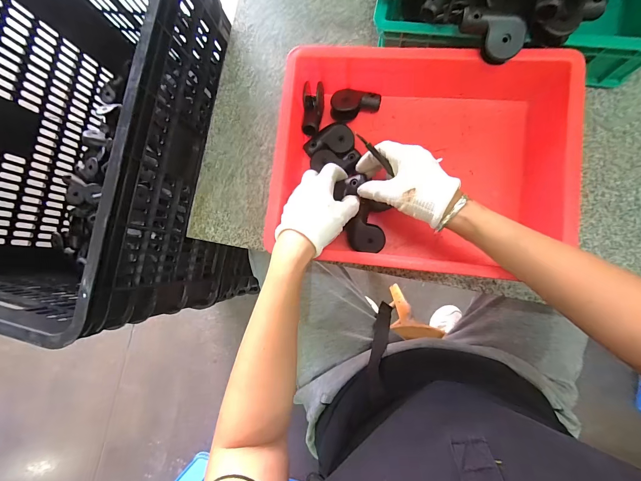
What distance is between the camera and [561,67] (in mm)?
342

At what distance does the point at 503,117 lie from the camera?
42.2 cm

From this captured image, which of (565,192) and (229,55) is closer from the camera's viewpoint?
(565,192)

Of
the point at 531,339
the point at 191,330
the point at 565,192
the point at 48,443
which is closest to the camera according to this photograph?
the point at 565,192

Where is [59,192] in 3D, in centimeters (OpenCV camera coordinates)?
(-51.5, -9.4, 59.9)

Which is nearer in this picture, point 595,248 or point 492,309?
point 595,248

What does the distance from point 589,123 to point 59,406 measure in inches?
78.70

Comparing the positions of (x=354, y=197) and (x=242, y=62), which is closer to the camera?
(x=354, y=197)

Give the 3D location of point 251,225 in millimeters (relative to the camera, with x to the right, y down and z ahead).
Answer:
(-104, -23, 460)

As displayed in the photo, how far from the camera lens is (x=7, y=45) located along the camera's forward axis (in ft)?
1.581

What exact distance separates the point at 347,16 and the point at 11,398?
189.0 cm

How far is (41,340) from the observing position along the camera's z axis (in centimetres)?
33.3

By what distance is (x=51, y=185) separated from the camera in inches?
22.99

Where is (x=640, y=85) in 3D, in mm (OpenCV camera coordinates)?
(425, -206, 402)

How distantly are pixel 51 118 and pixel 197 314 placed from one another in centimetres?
84.3

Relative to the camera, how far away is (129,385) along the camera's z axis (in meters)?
1.214

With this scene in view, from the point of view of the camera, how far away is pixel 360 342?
0.502 meters

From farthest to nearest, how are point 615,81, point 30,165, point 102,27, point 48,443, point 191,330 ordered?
point 48,443, point 191,330, point 102,27, point 30,165, point 615,81

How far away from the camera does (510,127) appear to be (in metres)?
0.422

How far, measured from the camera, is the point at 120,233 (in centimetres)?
36.3

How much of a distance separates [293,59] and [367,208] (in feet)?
0.684

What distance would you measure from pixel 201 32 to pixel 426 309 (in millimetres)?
1047

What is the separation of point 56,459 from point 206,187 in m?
1.740
